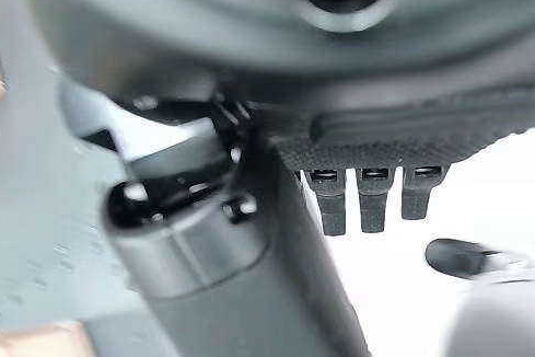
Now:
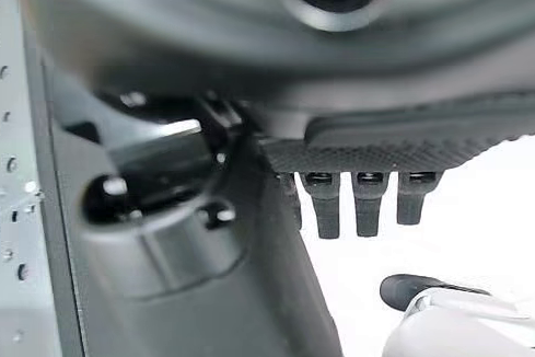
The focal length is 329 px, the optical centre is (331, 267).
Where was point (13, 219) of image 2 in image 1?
hidden
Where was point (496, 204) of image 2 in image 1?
[534, 159]
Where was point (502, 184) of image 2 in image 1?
out of view
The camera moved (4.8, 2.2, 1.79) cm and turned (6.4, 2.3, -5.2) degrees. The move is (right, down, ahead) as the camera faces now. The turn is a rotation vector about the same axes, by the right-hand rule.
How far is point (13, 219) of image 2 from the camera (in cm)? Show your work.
Match in image 1: hidden, so can't triangulate
Depth ≈ 24.1 cm
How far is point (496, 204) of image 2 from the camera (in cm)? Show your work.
Match in image 1: (534, 159)
Lens distortion: small
Corrected for the turn = (534, 159) rotated by (-6.4, -2.3, 5.2) degrees = (518, 217)
Shift in x = 518 − 496 = 22 px
Pixels from centre = 518 − 331 = 187 px
Depth = (focal length × move right − pixels from centre × move ahead) / shift = (329 × 4.8 − 187 × 1.79) / 22 = (1579.2 − 334.73) / 22 = 1244.47 / 22 = 56.6 cm
